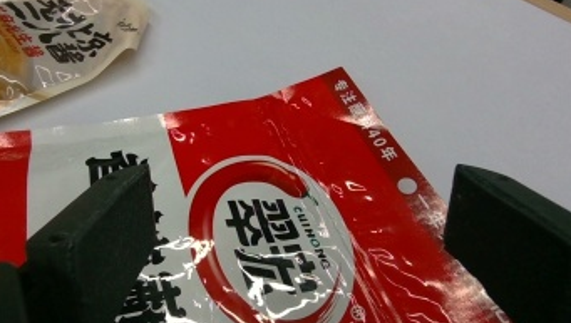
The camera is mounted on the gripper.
[request] how far the red pouch at 283,241 from the surface at 412,14
Give it in millimetres. Say it as you would aloud.
[reply] Two hundred twenty-five millimetres
[request] The surface at 414,5 and the red pouch at 283,241: which of them is farther from the lens?
[reply] The surface at 414,5
[request] depth check: the surface at 111,97 beyond the surface at 392,107? Write 1 for yes and 0 for no.
[reply] 0
[request] Which of the surface at 223,9 and the surface at 412,14 is at the front, depth-wise?
[reply] The surface at 223,9
[request] In this image, is the surface at 538,293 over 100 millimetres away from the camera? Write 1 for yes and 0 for no.
[reply] 0
[request] Estimate the distance from the camera to the surface at 369,285. Give it in millimetres. Say it as you would aloud.
[reply] One hundred forty millimetres
[request] what's the real distance the surface at 111,97 to the surface at 369,285
Give it in millimetres. Say it as you would aloud.
[reply] One hundred fifty millimetres
[request] Estimate the real-world distance between the surface at 223,9 and the surface at 392,107. Give it in millimetres. Say it as you would aloud.
[reply] One hundred thirty millimetres
